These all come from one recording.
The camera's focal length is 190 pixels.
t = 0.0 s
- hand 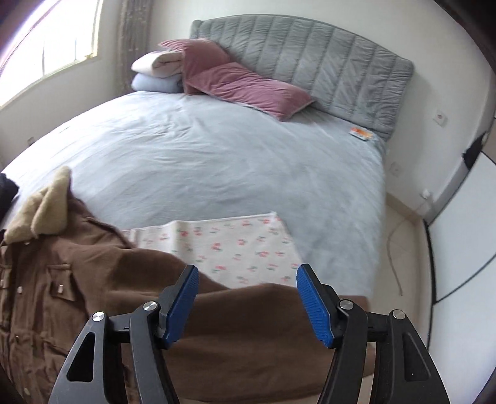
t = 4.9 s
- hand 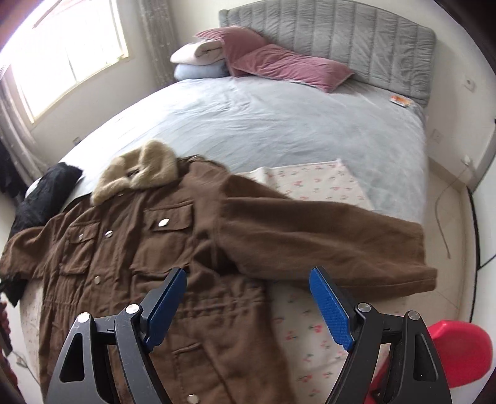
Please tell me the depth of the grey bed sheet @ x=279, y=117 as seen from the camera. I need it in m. 0.560 meters
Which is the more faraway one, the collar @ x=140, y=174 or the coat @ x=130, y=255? The collar
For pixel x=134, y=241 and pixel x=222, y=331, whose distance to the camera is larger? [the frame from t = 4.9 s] Pixel x=134, y=241
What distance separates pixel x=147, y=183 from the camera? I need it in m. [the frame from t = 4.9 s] 0.375 meters
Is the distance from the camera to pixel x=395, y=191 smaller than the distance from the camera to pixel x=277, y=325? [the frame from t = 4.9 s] No
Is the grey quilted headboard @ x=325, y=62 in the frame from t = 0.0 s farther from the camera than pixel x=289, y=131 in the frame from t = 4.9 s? Yes
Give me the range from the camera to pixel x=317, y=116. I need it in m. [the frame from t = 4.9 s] 0.554 meters
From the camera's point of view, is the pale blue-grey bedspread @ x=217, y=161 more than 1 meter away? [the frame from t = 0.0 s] No
